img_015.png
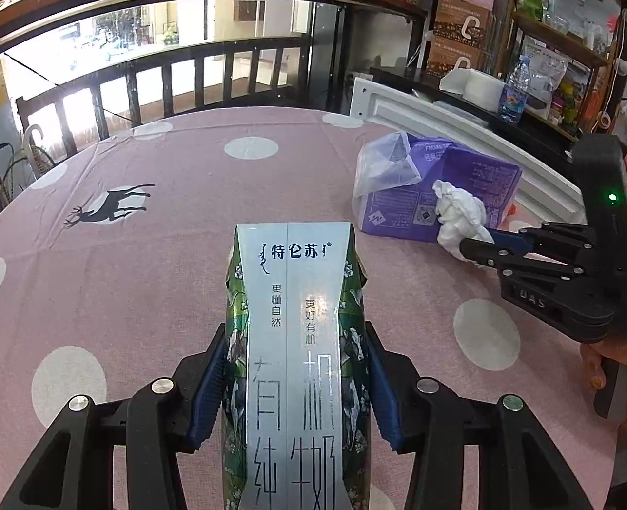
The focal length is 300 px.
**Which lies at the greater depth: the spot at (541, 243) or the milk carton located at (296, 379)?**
spot at (541, 243)

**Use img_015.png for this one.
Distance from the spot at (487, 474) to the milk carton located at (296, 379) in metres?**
0.064

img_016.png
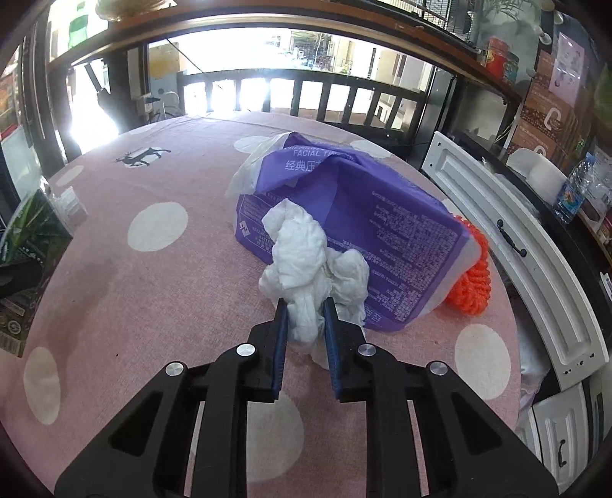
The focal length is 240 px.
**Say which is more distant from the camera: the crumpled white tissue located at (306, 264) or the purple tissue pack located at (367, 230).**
purple tissue pack

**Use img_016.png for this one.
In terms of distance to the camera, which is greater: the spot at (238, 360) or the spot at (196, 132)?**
spot at (196, 132)

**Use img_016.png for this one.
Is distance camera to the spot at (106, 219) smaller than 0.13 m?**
No.

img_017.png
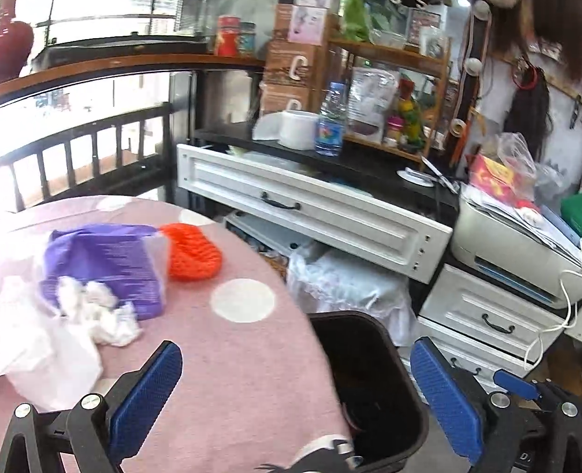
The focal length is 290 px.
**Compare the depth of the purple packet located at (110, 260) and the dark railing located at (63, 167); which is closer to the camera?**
purple packet

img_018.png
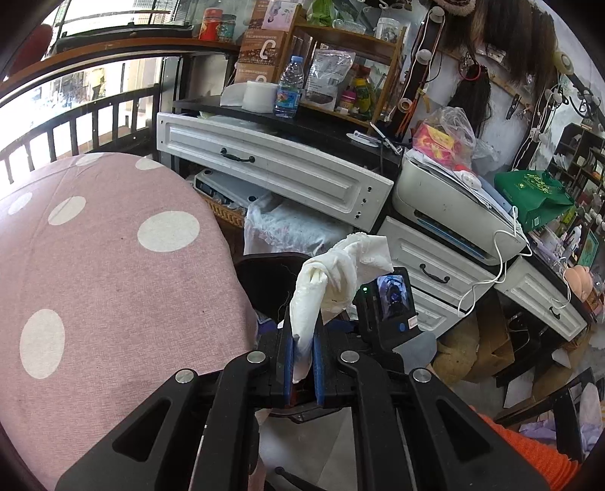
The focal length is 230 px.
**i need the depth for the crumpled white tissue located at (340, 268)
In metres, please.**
0.123

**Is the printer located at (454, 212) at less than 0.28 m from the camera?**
No.

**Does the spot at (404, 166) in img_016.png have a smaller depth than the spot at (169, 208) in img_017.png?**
Yes.

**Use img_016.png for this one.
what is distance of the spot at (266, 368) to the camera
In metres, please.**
0.073

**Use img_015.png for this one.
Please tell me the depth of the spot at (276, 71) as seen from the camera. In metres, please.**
1.237

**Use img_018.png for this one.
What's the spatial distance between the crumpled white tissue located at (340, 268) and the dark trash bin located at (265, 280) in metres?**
0.377

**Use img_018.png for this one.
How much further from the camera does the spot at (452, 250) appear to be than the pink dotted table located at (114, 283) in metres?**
0.404

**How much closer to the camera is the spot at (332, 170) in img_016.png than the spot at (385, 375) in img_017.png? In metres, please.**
0.332

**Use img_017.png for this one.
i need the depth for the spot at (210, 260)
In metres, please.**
0.317

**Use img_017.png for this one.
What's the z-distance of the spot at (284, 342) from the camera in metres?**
0.260

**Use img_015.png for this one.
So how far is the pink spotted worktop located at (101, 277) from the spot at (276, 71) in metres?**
1.371

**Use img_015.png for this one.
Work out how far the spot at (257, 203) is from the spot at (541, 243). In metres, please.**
0.265

